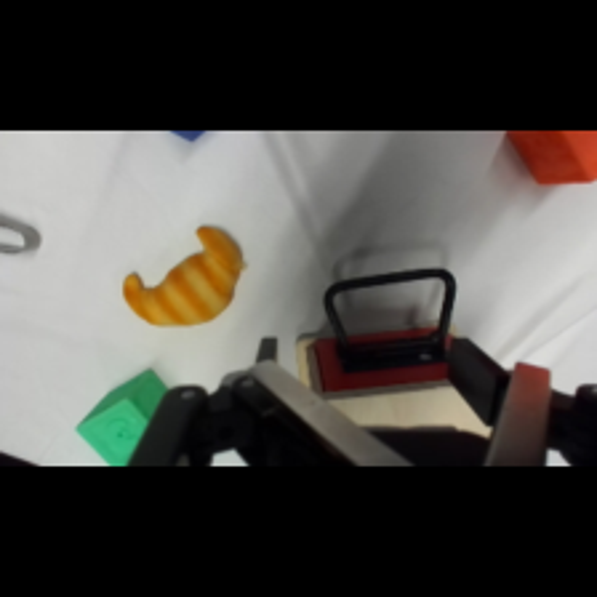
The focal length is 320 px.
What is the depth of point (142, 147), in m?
0.262
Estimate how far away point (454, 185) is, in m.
0.278
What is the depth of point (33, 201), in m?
0.272
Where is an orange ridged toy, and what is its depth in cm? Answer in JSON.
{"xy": [203, 283], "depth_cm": 27.2}
